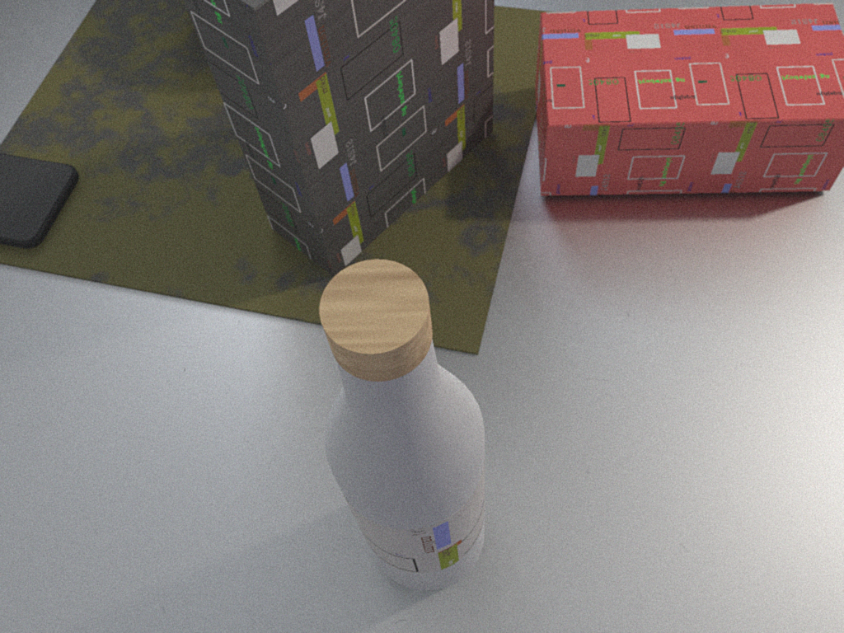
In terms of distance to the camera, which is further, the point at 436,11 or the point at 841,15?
the point at 841,15

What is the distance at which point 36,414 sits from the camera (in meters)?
0.466

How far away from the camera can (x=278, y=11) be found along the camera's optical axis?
0.334 meters

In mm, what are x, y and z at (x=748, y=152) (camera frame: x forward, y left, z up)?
(475, -195, 98)

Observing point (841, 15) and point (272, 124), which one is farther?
point (841, 15)

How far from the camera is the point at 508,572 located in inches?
15.86

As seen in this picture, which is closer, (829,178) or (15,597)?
(15,597)

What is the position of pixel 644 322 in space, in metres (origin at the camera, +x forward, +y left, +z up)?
(0.469, -0.131, -0.004)

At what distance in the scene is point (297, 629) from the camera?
1.299ft

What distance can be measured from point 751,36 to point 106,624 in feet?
1.623

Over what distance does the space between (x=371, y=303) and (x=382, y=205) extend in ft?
0.928

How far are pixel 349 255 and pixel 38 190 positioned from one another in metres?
0.224

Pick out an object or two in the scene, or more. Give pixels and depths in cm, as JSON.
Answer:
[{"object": "box", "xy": [690, 100], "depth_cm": 46.4}]

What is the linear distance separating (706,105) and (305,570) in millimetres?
343

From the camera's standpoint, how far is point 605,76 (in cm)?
47.8

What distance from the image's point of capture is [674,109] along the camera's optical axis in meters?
0.461

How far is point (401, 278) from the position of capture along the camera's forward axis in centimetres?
22.0

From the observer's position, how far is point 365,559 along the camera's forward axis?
41.1cm
